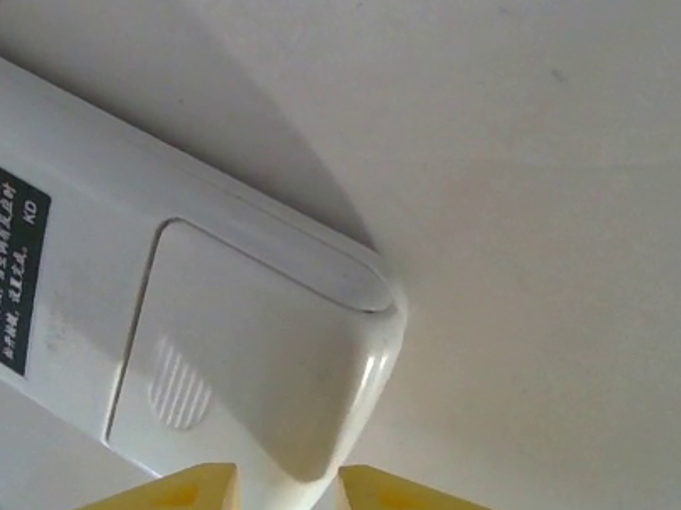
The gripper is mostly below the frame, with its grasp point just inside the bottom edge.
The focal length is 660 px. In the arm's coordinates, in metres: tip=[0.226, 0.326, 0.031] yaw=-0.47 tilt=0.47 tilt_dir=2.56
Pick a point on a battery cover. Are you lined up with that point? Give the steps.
Battery cover: pixel (232, 361)
Spot straight below the gripper: (293, 488)
Gap right in the image ≈ -0.009 m
Gap up in the image ≈ 0.019 m
Image right, in the arm's axes = (cos(yaw), sin(yaw)) = (cos(-0.47), sin(-0.47)) = (0.892, -0.453)
Image up, in the arm's axes = (-sin(yaw), cos(yaw)) = (0.453, 0.892)
Move = gap right × image right + gap up × image up = -0.009 × (0.892, -0.453) + 0.019 × (0.453, 0.892) = (0.001, 0.021) m
New position = tip + move = (0.226, 0.326) + (0.001, 0.021) = (0.227, 0.347) m
Length of the move = √(0.001² + 0.021²) = 0.021 m
Lined up (within 0.02 m)? 0.021 ≥ 0.02, so no
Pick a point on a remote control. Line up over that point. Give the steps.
Remote control: pixel (106, 234)
Spot straight below the gripper: (293, 488)
Gap right in the image ≈ -0.027 m
Gap up in the image ≈ 0.034 m
Image right, in the arm's axes = (cos(yaw), sin(yaw)) = (cos(-0.47), sin(-0.47)) = (0.892, -0.453)
Image up, in the arm's axes = (-sin(yaw), cos(yaw)) = (0.453, 0.892)
Move = gap right × image right + gap up × image up = -0.027 × (0.892, -0.453) + 0.034 × (0.453, 0.892) = (-0.009, 0.043) m
New position = tip + move = (0.226, 0.326) + (-0.009, 0.043) = (0.217, 0.369) m
Length of the move = √((-0.009)² + 0.043²) = 0.044 m
Lined up already (within 0.02 m)? 0.044 ≥ 0.02, so no
